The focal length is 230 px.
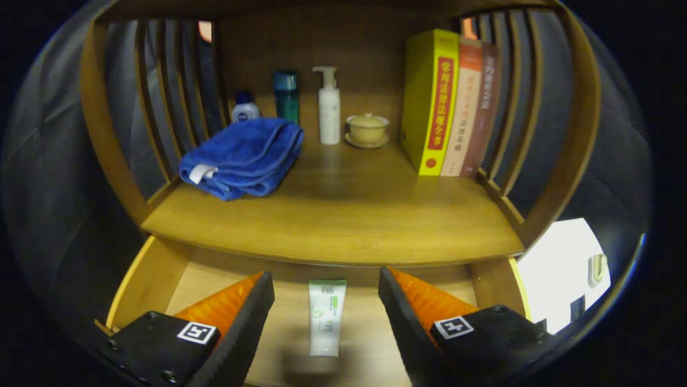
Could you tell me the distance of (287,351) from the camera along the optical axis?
221 mm

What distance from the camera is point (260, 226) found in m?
0.262

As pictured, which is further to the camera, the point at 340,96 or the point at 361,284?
the point at 340,96

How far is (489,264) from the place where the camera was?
26.1cm

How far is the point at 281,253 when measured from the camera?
0.227 m

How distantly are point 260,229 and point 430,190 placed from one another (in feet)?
0.831

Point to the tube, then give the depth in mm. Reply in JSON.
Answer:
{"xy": [326, 316], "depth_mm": 261}

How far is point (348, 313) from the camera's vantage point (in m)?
0.273

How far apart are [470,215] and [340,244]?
18.2 cm

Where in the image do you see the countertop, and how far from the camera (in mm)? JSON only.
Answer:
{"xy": [339, 212], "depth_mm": 290}

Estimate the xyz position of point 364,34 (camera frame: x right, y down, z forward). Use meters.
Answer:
(0.056, -0.400, 0.378)

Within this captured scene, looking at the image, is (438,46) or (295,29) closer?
(438,46)

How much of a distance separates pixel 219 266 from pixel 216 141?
0.812 ft

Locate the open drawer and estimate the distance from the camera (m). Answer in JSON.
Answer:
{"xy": [155, 274], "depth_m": 0.229}

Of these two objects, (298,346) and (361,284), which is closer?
(298,346)

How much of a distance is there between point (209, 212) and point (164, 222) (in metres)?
0.081

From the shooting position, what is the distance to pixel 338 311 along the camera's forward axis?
0.268 m

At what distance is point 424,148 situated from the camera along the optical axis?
0.343 meters

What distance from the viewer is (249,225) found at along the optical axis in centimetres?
26.4

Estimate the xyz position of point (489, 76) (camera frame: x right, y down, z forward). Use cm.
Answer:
(23.6, -20.5, 25.0)
